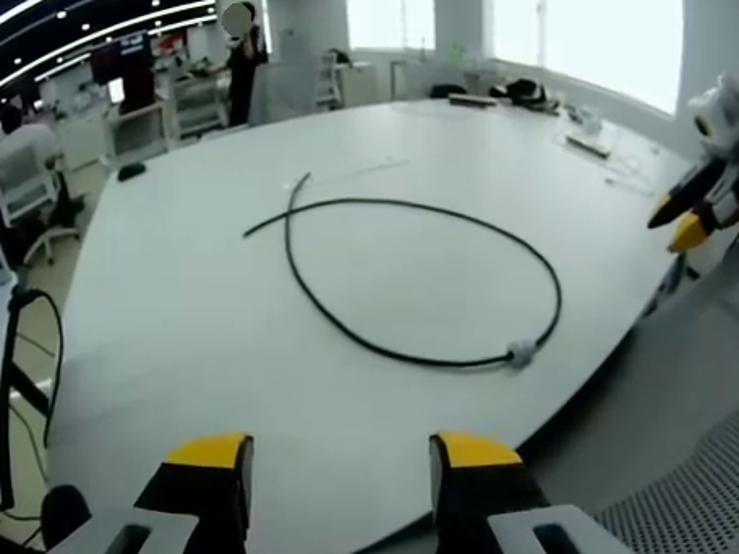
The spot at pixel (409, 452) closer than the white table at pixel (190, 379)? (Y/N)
Y.
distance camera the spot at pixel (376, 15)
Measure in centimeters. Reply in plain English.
Looks like 310.5 centimetres.
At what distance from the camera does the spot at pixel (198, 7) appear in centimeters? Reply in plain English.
The camera is 406.2 centimetres from the spot at pixel (198, 7).
